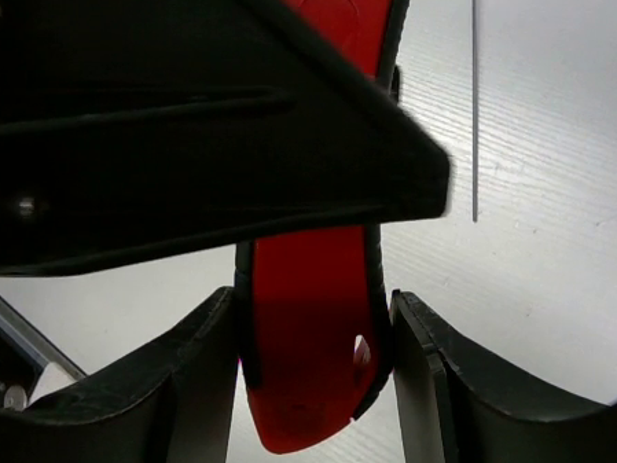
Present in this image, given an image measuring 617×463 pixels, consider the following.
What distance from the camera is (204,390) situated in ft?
0.322

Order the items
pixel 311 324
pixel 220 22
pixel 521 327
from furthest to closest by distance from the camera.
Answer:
pixel 521 327 > pixel 311 324 > pixel 220 22

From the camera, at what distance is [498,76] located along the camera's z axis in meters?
0.365

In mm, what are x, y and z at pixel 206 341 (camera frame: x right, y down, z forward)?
(-19, 21, 104)

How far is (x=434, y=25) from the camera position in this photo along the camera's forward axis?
0.392 meters

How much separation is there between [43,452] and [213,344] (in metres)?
0.060

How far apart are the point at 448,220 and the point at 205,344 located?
0.285 meters

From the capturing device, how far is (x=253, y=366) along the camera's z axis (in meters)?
0.133

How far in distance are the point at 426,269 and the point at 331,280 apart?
0.808ft

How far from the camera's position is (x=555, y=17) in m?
0.355

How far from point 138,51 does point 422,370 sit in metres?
0.072

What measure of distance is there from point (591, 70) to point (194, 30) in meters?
0.332

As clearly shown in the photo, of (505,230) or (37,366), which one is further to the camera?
(37,366)

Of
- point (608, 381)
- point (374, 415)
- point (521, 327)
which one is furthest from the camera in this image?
point (374, 415)

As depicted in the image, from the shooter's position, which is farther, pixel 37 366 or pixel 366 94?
pixel 37 366

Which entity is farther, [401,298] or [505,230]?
[505,230]

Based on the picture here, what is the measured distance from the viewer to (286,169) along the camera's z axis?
9.3 cm

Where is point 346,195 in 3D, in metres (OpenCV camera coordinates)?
(0.007, -0.006, 0.097)

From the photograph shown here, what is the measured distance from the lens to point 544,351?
0.321 m

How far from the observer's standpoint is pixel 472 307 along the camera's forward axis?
345 mm

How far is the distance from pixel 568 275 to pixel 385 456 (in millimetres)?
163

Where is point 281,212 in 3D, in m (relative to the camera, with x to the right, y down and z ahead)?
(-0.005, -0.003, 0.096)

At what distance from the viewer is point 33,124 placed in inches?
3.25
